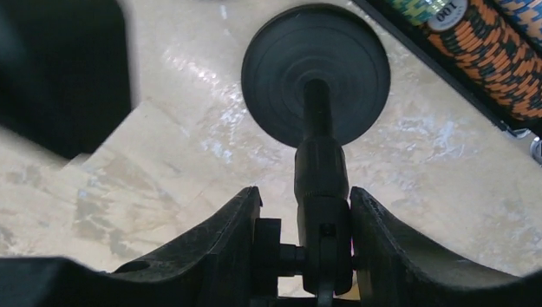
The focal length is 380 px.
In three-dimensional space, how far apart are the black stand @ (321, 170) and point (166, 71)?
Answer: ~17.8 cm
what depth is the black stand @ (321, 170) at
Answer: ~15.4 cm
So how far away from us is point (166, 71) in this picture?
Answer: ~28.7 cm
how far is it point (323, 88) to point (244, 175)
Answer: ~11.6 cm
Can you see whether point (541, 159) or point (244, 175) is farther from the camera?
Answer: point (244, 175)
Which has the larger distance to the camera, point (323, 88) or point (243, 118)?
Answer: point (243, 118)
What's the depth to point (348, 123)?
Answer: ~28.7 cm
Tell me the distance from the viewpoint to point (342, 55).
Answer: ~26.0 cm
